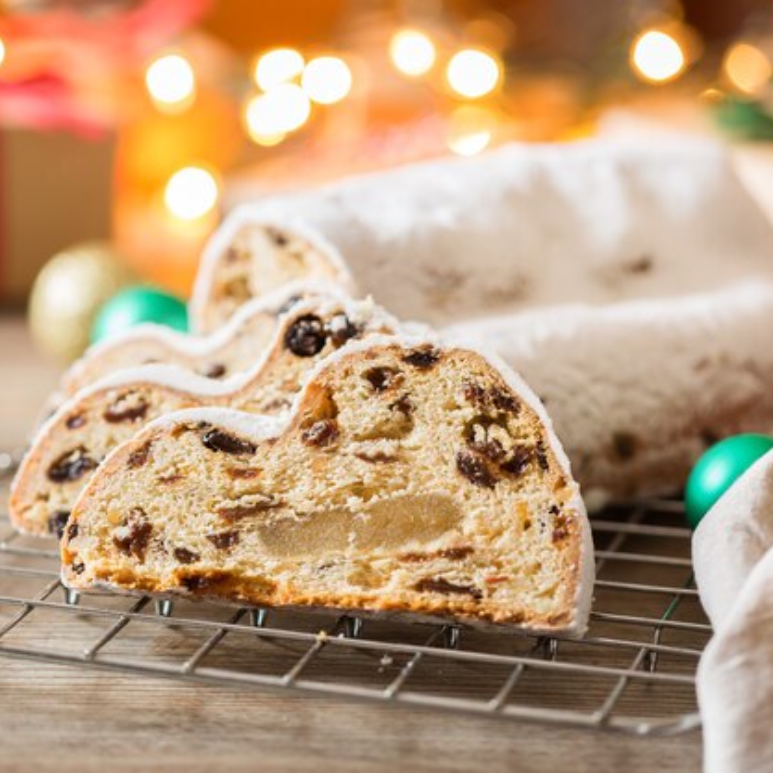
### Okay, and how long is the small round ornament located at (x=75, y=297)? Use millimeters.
44 millimeters

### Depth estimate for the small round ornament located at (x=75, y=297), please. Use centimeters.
95.0 centimeters

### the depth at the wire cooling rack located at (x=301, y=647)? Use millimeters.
724 millimeters

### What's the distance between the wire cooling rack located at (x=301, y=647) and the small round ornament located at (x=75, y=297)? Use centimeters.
26.2 centimeters

